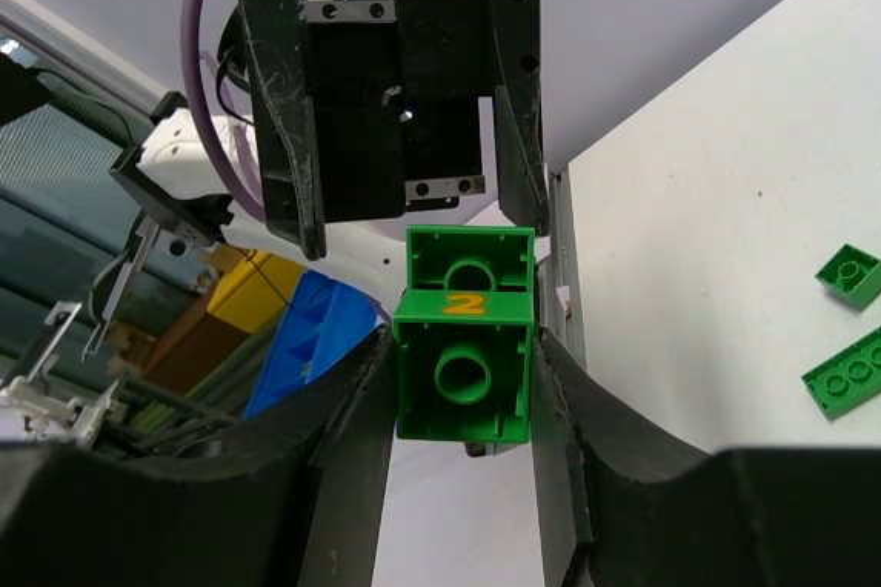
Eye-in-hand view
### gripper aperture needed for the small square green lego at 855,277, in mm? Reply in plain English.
The small square green lego at 855,277 has a width of 38 mm.

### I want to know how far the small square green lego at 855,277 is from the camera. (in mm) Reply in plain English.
From where the picture was taken, the small square green lego at 855,277 is about 405 mm away.

